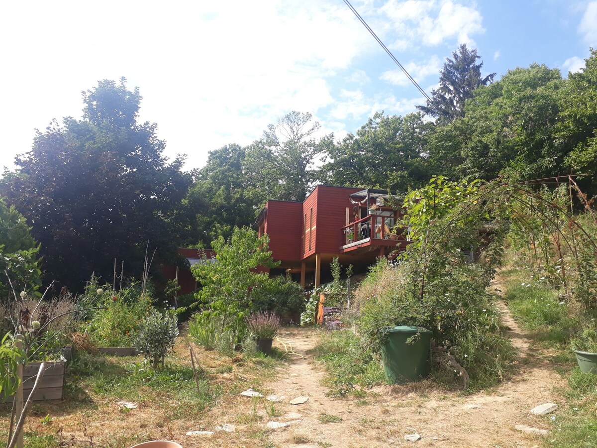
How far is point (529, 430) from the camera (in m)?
4.26
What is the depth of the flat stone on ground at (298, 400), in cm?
589.1
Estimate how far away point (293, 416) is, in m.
5.16
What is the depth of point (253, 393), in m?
6.20
